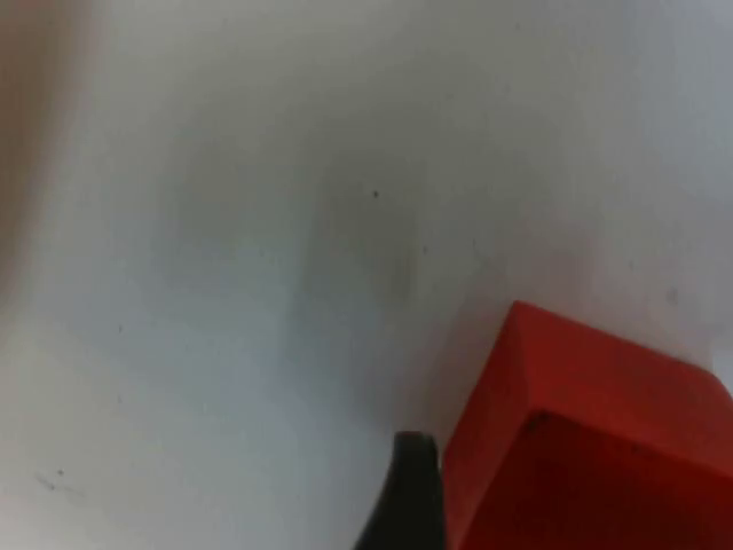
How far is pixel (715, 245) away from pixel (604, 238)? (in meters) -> 0.023
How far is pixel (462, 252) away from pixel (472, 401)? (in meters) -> 0.035
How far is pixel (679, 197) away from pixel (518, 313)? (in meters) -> 0.041
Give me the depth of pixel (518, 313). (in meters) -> 0.152
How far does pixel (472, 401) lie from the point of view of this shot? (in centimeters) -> 16.2
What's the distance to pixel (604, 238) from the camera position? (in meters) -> 0.152
